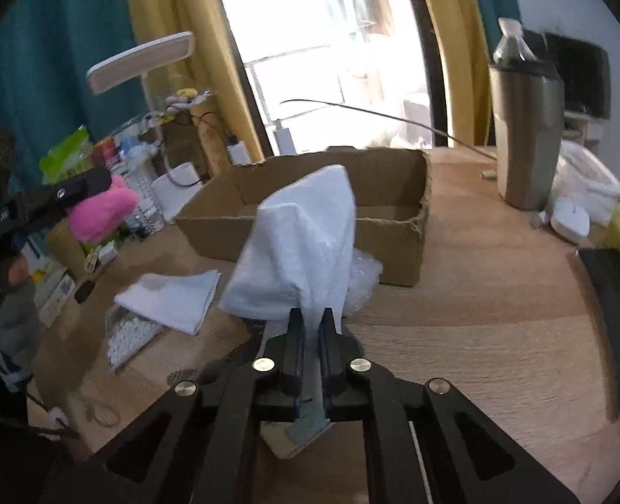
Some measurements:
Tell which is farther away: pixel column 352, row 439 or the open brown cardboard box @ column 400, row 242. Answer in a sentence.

Between pixel column 352, row 439 and the open brown cardboard box @ column 400, row 242, the object deeper in the scene is the open brown cardboard box @ column 400, row 242.

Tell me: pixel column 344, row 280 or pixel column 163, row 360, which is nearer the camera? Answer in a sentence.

When pixel column 344, row 280 and pixel column 163, row 360 are compared by distance to the camera, the closer is pixel column 344, row 280.

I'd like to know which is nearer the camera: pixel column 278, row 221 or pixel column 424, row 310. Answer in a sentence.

Of pixel column 278, row 221 and pixel column 424, row 310, the shallower in depth is pixel column 278, row 221.

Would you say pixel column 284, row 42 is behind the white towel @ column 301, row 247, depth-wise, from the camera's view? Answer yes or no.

yes

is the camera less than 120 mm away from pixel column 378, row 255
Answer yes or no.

no

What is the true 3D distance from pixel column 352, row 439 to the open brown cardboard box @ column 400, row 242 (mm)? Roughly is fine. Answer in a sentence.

The vector from pixel column 352, row 439 to the open brown cardboard box @ column 400, row 242 has a length of 126 mm.

